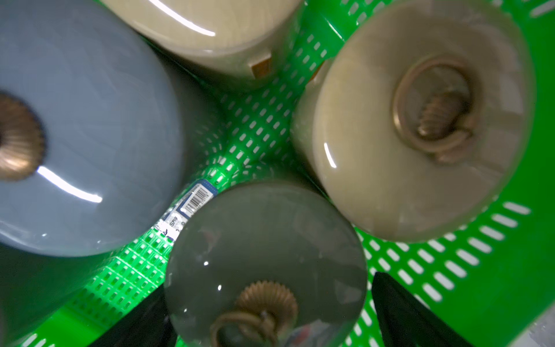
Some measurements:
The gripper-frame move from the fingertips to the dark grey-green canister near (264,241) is 5 mm to the left, 43 mm up and 17 mm back.
